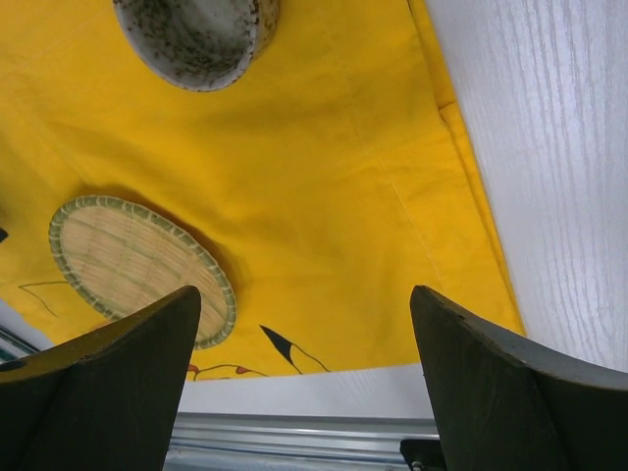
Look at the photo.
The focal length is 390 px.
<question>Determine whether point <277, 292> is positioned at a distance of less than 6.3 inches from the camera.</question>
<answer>no</answer>
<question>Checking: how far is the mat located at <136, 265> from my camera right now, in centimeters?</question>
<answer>about 35.0 centimeters</answer>
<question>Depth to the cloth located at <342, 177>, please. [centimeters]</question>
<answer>about 24.2 centimeters</answer>
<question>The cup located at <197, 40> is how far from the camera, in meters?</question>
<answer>about 0.210 meters</answer>
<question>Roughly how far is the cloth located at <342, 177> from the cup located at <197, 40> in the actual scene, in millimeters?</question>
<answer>about 113 millimeters</answer>
